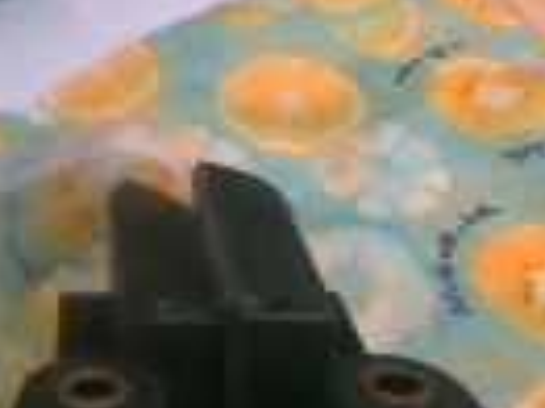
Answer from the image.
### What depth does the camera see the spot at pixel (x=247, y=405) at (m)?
0.08 m from the camera.

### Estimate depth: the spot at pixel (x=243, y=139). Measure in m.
I'd say 0.31 m.

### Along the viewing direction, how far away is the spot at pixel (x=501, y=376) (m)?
Somewhere near 0.25 m.

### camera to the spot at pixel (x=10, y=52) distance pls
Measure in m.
The depth is 0.34 m.

